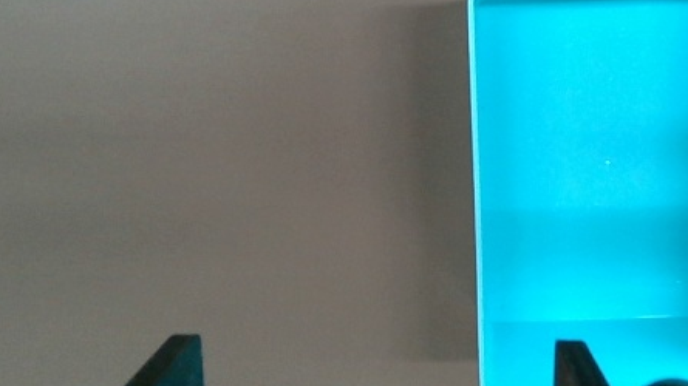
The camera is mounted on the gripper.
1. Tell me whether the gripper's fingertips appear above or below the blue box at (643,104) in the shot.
In the shot, the gripper's fingertips are below the blue box at (643,104).
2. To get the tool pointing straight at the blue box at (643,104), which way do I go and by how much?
To line the gripper up with the blue box, it should move 20.4 centimeters to the right and 4.4 centimeters up.
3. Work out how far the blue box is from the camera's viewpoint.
The blue box appears at a camera distance of 51.2 centimeters.
